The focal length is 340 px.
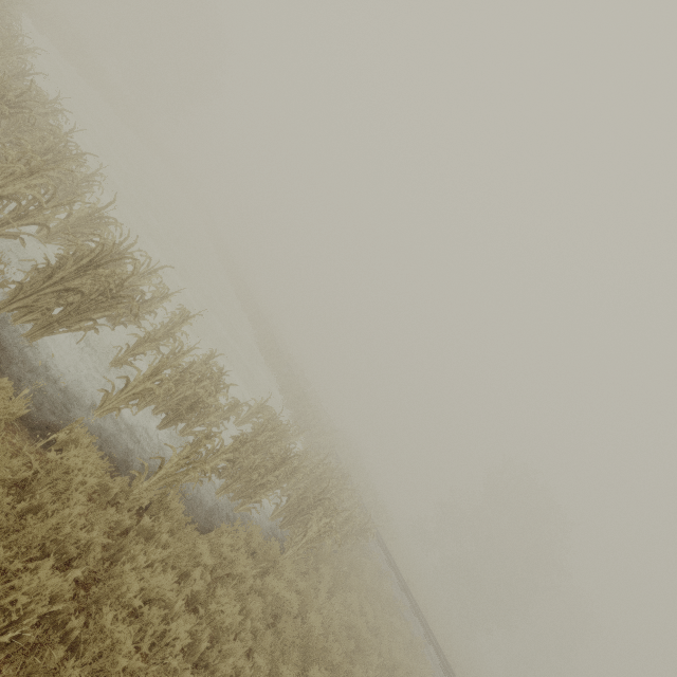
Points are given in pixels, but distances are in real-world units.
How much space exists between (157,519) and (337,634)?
21.0ft

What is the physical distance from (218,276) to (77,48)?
1933 cm

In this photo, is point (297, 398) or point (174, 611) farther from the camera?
point (297, 398)

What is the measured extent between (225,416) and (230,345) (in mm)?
11821

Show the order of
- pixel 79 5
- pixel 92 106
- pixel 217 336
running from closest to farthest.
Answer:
1. pixel 217 336
2. pixel 92 106
3. pixel 79 5

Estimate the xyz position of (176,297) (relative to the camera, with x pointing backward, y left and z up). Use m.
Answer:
(-16.62, 7.97, 2.00)

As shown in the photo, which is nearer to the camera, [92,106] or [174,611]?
[174,611]

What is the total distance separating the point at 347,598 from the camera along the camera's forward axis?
10789 mm

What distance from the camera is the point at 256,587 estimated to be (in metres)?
6.77

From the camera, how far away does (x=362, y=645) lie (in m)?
9.34

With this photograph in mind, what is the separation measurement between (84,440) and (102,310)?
6.93ft

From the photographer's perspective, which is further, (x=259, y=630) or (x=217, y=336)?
(x=217, y=336)

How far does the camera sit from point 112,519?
176 inches

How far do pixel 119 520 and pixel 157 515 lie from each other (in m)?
0.60

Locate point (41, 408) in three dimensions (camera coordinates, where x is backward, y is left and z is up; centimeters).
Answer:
(-490, 430, -102)

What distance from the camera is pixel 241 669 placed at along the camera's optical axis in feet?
16.6

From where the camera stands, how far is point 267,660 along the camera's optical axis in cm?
578

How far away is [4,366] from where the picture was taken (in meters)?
4.73

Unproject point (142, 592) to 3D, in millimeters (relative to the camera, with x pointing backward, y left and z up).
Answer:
(-3914, 2269, -2942)

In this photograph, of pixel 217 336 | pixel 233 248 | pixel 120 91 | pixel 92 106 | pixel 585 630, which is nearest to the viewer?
pixel 217 336
